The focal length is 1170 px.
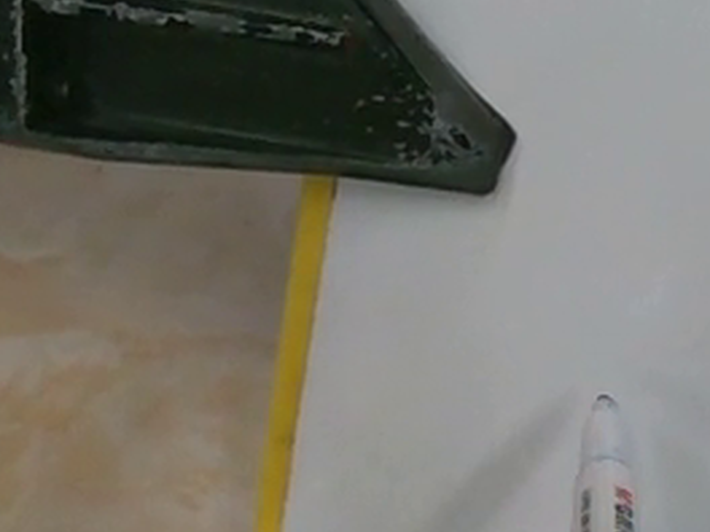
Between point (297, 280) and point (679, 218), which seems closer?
point (679, 218)

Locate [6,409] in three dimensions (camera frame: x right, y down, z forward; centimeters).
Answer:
(-8.5, 3.7, 31.9)

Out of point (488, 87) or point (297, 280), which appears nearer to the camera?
point (488, 87)

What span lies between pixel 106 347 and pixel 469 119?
0.497 feet

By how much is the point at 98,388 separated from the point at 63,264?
4.0cm

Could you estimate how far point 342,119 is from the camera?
0.21 m

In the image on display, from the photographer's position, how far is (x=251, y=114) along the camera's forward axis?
0.21 meters

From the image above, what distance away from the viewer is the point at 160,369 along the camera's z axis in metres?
0.32

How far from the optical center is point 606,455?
0.17m

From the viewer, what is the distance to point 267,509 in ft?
0.87

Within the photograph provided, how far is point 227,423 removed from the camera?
0.32m

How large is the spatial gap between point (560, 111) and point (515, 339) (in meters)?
0.05

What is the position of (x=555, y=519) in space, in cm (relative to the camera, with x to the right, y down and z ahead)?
(4.2, 5.4, 24.3)

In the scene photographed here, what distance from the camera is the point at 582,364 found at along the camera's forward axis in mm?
230

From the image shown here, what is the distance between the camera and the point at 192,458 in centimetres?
30.9

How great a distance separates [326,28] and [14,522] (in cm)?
15.9

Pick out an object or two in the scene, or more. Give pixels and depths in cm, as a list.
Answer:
- marker (603, 525): 15.2 cm
